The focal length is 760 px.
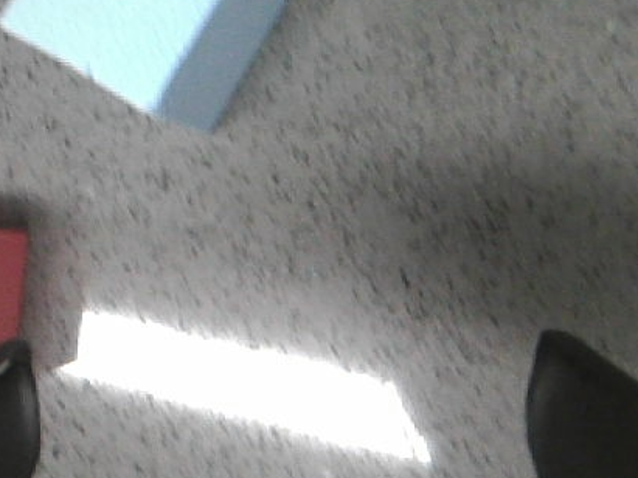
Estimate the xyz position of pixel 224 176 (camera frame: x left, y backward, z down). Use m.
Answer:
(0.035, -0.283, -0.023)

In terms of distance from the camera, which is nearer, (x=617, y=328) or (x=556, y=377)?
(x=556, y=377)

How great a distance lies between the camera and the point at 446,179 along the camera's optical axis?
27.4 centimetres

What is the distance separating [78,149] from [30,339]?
74 mm

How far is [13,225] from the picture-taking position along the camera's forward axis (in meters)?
0.291

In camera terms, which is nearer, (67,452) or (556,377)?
(556,377)

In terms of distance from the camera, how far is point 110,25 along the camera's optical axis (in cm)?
22.1

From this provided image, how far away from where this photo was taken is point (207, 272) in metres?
0.284

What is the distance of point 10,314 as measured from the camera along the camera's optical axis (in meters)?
0.284

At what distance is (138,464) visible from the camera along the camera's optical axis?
28.8 centimetres

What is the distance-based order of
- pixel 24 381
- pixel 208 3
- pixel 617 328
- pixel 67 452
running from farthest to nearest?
1. pixel 67 452
2. pixel 617 328
3. pixel 208 3
4. pixel 24 381

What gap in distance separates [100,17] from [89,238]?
0.096 meters

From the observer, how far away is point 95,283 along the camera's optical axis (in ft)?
0.947

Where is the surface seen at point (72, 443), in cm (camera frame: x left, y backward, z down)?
(9.3, -29.0, 7.6)

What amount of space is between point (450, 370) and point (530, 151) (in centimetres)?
8.2

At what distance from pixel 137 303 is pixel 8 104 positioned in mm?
93

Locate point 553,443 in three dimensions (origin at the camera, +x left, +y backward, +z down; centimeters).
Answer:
(-3.1, -10.7, 2.7)

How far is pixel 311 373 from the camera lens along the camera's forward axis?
0.280 m

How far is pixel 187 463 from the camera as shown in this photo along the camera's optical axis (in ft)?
0.937

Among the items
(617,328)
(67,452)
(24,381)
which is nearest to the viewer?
(24,381)

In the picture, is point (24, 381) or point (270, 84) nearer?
point (24, 381)

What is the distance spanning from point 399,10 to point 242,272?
112mm

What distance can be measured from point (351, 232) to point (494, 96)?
0.229 feet
